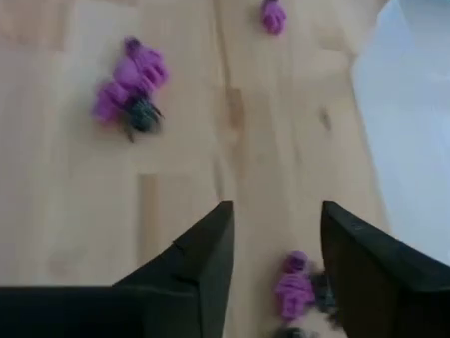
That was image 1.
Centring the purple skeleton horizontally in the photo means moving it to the left.
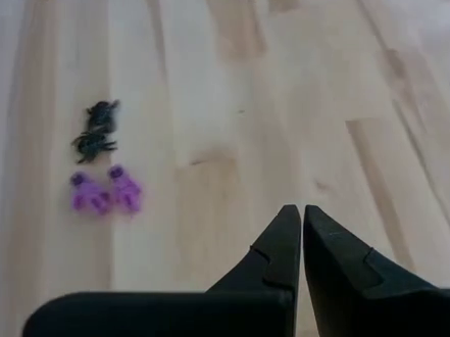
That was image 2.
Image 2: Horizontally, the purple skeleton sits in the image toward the left.
